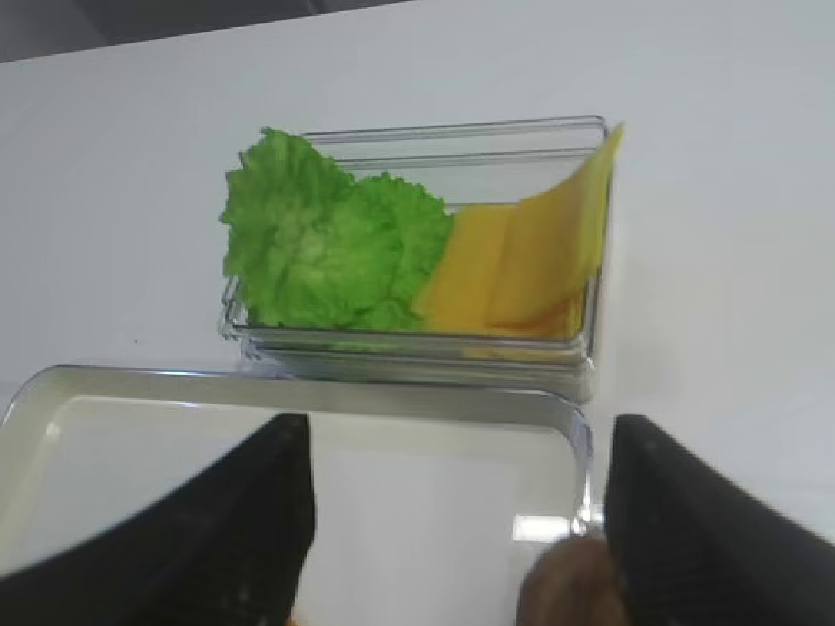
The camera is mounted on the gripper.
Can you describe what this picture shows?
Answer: Two dark gripper fingers are over a pale tray with a brown rounded item at its edge, and behind it a clear container holds green lettuce and yellow cheese-like slices on a white surface.
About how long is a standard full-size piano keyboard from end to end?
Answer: It is about 1.2 metres long.
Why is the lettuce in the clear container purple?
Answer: The lettuce is not purple; it is bright green.
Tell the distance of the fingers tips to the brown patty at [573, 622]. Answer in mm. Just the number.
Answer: 155
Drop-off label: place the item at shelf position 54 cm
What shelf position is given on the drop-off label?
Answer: The shelf position given is 54 cm.
